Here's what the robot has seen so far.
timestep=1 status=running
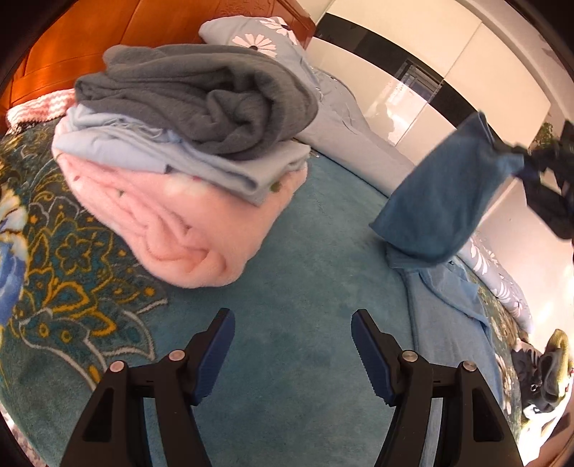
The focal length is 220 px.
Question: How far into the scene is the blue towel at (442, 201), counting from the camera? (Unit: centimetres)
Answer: 21.2 cm

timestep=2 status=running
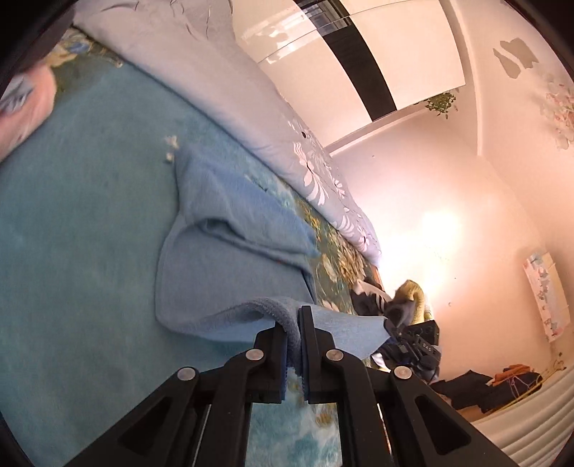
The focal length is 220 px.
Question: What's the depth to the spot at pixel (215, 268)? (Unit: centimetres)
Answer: 26.4 cm

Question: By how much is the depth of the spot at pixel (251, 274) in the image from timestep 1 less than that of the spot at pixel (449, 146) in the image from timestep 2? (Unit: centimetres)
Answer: 207.6 cm

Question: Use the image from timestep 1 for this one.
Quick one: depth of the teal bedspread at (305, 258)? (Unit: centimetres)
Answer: 22.9 cm

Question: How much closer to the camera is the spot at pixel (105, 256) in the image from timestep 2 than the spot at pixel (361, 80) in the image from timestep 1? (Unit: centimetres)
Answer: 110.9 cm

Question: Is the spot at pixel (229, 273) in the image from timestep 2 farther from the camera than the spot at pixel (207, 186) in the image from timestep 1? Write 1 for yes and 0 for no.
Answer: 1

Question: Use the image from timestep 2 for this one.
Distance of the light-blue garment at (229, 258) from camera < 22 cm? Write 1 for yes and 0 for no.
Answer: 0

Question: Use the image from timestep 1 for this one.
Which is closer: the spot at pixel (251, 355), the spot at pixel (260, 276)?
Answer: The spot at pixel (251, 355)

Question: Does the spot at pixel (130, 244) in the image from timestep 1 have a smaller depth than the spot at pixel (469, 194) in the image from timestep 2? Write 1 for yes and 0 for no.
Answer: 1

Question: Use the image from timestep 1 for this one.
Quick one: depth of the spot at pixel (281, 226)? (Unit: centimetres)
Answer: 24.6 cm

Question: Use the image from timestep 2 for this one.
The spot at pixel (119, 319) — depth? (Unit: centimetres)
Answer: 13.6 cm

